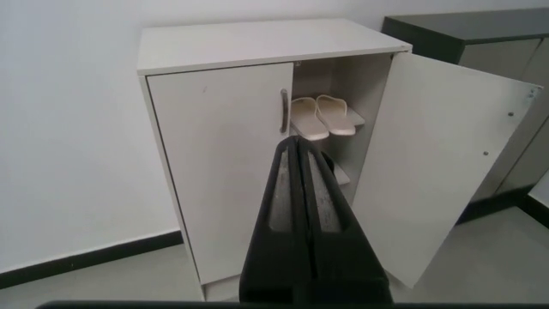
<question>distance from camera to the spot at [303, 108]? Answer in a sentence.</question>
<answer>The distance between the lens and the spot at [303, 108] is 631 millimetres.</answer>
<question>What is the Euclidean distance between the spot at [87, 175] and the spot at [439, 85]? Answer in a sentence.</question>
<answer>The direct distance between the spot at [87, 175] and the spot at [439, 85] works out to 798 millimetres.</answer>
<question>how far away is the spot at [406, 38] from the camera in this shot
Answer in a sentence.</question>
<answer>The z-distance from the camera to the spot at [406, 38] is 664 millimetres.</answer>
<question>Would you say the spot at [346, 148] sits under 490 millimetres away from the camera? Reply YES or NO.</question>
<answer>NO</answer>
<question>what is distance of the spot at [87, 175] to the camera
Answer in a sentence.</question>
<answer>The spot at [87, 175] has a depth from the camera of 709 millimetres.</answer>
